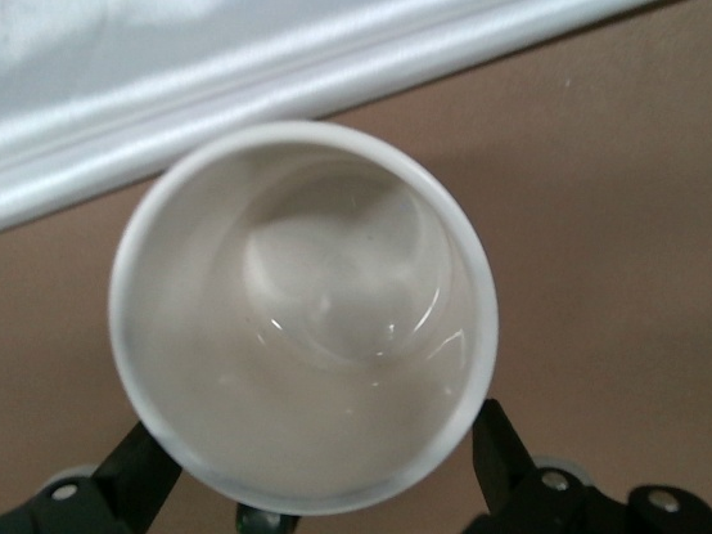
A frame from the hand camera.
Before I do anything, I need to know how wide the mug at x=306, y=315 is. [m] 0.098 meters
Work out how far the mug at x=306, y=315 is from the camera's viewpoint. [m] 0.188 meters
